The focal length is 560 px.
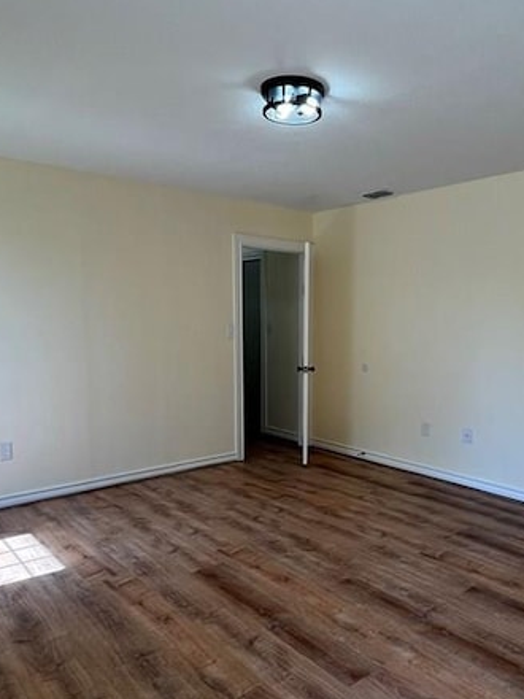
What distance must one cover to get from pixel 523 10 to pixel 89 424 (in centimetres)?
377

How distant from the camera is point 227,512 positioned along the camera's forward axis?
153 inches

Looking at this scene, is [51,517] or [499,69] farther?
[51,517]

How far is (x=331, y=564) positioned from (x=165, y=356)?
8.07 ft

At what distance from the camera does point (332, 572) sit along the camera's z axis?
2.90 m

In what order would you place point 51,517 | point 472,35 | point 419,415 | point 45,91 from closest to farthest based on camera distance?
point 472,35 → point 45,91 → point 51,517 → point 419,415

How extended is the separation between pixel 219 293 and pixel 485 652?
367 centimetres

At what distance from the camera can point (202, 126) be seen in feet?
10.7

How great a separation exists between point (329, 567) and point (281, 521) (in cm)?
75

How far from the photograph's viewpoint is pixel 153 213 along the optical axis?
4.72 m

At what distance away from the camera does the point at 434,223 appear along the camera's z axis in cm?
467

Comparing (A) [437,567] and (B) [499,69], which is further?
(A) [437,567]

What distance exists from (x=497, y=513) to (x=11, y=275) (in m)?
3.79

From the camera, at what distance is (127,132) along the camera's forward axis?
3.44 meters

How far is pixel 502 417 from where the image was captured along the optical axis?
13.6 ft

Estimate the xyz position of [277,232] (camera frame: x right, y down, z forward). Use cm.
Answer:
(17, -108, 549)

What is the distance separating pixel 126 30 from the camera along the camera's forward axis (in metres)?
2.28

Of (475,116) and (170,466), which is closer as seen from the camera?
(475,116)

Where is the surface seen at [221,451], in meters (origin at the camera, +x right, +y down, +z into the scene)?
(-0.36, 0.99, 5.20)

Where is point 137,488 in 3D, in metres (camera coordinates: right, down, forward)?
(-0.98, 1.14, 4.48)

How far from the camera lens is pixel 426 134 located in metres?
3.28

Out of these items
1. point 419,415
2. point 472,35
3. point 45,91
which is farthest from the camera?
point 419,415

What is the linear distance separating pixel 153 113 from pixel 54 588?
8.23 feet
